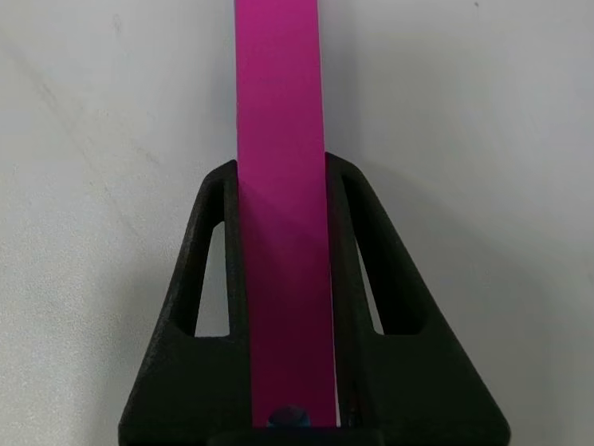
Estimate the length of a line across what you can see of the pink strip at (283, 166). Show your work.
True size: about 2.0 cm
Endpoints: (236, 169), (326, 165)
Size in pixels = sqrt((326 - 236)^2 + (169 - 165)^2) = 90 px
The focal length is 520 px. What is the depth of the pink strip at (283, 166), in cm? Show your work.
Depth = focal length * true size / size in pixels = 520 * 2.0 / 90 = 11.6 cm
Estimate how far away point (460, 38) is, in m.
0.136
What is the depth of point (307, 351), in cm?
11.2
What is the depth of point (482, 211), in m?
0.128
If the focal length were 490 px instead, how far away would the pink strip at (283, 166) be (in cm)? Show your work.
Depth = focal length * true size / size in pixels = 490 * 2.0 / 90 = 10.9 cm
